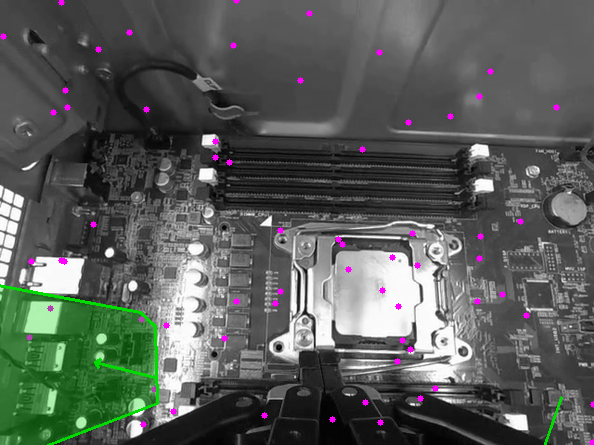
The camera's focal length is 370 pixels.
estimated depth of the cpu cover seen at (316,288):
18.8 centimeters.
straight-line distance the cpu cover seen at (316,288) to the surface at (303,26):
12.0 centimeters.
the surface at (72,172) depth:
18.1 centimeters.
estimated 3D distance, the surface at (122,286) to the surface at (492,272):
19.7 centimeters.
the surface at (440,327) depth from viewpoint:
18.5 centimeters.
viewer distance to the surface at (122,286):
19.1 centimeters.
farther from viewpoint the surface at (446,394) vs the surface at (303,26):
The surface at (446,394).
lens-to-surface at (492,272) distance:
19.9 centimeters.
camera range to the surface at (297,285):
19.1 centimeters.
